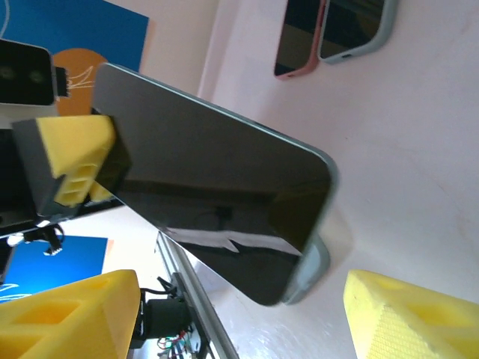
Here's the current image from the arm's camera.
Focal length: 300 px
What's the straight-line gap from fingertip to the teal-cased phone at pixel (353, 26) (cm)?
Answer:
Looks like 24.4 cm.
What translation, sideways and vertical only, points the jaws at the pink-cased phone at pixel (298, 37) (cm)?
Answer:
Just 6.2 cm to the right and 6.7 cm up.
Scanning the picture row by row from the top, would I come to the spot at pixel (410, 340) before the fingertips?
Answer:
No.
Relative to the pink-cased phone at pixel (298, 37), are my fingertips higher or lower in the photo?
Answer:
The fingertips are lower in the photo.
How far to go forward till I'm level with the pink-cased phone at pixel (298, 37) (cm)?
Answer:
28.7 cm ahead.
